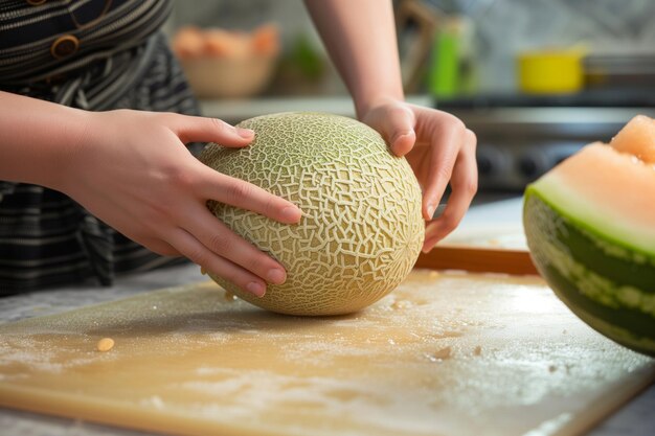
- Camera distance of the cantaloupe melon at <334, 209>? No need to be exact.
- 99 cm
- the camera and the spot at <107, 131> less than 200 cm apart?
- yes
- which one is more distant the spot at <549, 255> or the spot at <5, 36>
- the spot at <5, 36>
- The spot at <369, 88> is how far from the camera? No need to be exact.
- 122 cm
